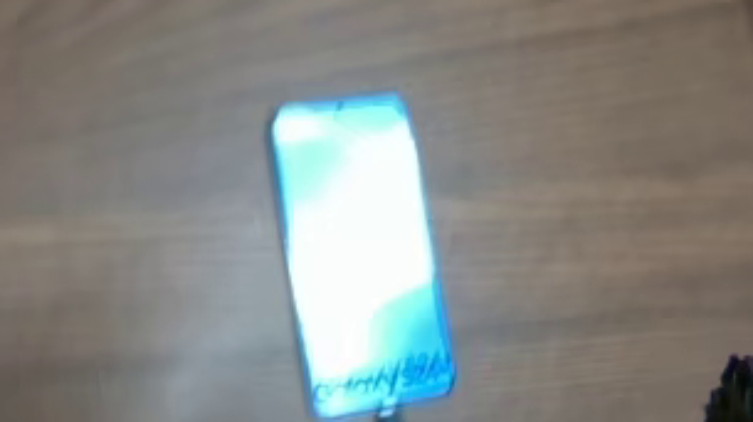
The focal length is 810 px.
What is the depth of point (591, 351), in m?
0.435
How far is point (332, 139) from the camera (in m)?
0.427
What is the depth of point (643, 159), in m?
0.474
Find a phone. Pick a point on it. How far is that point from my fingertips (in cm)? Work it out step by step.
Where the fingertips would meet: at (327, 416), depth ≈ 9.5 cm
Phone: at (351, 196), depth ≈ 42.1 cm
Forward = object depth − fingertip depth = 42.1 − 9.5 = 32.6 cm
Right of the fingertips ≈ 0.9 cm
Down from the fingertips ≈ 0.0 cm
Straight-line distance = √(forward² + right² + down²) = √(32.6² + 0.9² + 0.0²) = 32.6 cm
